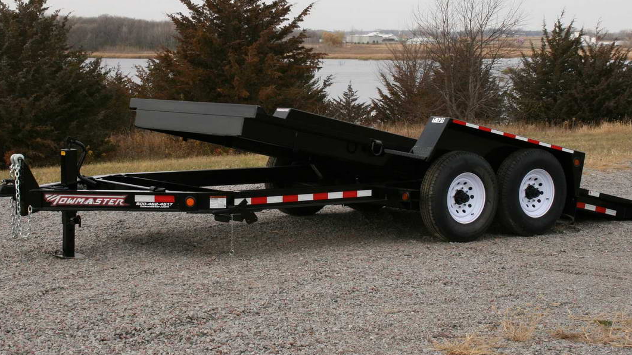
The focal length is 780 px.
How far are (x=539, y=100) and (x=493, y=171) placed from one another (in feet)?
92.9

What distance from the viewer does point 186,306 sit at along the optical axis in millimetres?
4948

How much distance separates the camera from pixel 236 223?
26.1ft

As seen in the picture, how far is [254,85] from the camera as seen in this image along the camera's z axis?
27478 millimetres

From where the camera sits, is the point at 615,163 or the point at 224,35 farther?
the point at 224,35

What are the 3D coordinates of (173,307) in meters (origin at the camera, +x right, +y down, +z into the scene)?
(-0.89, 0.82, 4.92)

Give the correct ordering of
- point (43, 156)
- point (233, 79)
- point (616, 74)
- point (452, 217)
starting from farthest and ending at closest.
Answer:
point (616, 74) > point (233, 79) > point (43, 156) > point (452, 217)

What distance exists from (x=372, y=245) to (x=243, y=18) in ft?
75.9

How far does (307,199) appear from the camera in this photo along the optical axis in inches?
262

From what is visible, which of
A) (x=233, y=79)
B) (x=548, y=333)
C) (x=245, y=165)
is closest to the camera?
(x=548, y=333)

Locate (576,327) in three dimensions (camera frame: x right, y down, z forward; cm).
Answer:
(154, 89, 460)

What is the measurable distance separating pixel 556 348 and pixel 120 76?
100 ft

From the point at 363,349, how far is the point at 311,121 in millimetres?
2513

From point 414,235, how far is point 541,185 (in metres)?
1.34

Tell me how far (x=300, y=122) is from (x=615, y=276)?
270 centimetres

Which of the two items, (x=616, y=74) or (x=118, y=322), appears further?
(x=616, y=74)

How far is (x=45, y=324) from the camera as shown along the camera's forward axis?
460 cm

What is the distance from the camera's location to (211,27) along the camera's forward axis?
94.2ft

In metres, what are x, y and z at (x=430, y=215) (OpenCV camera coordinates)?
(1.00, 0.33, 6.82)

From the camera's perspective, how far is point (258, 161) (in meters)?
14.2

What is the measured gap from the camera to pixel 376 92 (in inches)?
2008

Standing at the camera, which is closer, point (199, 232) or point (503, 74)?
point (199, 232)

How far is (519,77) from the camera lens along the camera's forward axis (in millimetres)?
35068
